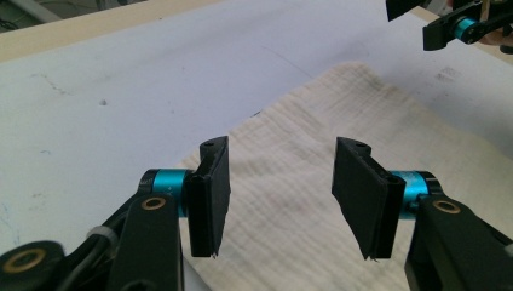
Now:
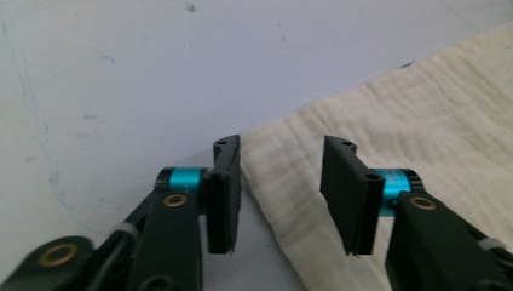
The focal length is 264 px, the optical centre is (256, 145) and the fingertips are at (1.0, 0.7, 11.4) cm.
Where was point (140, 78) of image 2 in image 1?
[72, 161]
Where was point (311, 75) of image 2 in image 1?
[192, 134]
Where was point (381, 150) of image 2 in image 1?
[239, 174]
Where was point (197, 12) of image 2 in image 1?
[109, 105]
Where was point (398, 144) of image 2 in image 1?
[250, 167]
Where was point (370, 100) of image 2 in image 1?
[232, 142]
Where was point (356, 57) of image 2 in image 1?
[222, 115]
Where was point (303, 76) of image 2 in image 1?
[186, 135]
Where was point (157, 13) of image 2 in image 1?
[79, 112]
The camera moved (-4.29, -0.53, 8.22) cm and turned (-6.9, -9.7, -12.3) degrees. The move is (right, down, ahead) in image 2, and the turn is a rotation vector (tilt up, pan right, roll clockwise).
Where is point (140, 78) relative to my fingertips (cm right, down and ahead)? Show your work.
Same point in image 1: (72, 161)
Lens distortion: small
Corrected for the turn = (72, 161) rotated by (6.9, 9.7, 12.3) degrees = (134, 98)
Parallax in y = 98 - 78 = 20 px
Pixels from centre = 98 - 145 = -47 px
Depth = (focal length * move down - pixels from centre * move ahead) / parallax = (264 * (-0.53) - (-47) * 8.22) / 20 = (-139.92 - (-386.34)) / 20 = 246.42 / 20 = 12.3 cm
Right of the camera = (x - centre x) * depth / focal length = (140 - 256) * 12.3 / 264 = -5.4 cm
Down from the camera = (y - centre y) * depth / focal length = (78 - 145) * 12.3 / 264 = -3.1 cm
From the fingertips = (right, down, depth) - fingertips = (-5.4, -3.1, 12.3) - (1.0, 0.7, 11.4) = (-6.4, -3.8, 0.9) cm
Between the fingers? no
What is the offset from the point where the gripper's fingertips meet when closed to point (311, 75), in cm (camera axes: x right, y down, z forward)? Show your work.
Same point in image 1: (192, 134)
Lens distortion: small
Corrected for the turn = (192, 134) rotated by (6.9, 9.7, 12.3) degrees = (244, 94)
Parallax in x = 244 - 311 = -67 px
Pixels from centre = 244 - 256 = -12 px
Depth = (focal length * move right - pixels from centre * move ahead) / parallax = (264 * (-4.29) - (-12) * 8.22) / (-67) = (-1132.56 - (-98.64)) / (-67) = -1033.92 / (-67) = 15.4 cm
Right of the camera = (x - centre x) * depth / focal length = (311 - 256) * 15.4 / 264 = 3.2 cm
Down from the camera = (y - centre y) * depth / focal length = (75 - 145) * 15.4 / 264 = -4.1 cm
From the fingertips = (right, down, depth) - fingertips = (3.2, -4.1, 15.4) - (1.0, 0.7, 11.4) = (2.2, -4.8, 4.0) cm
Between the fingers? no
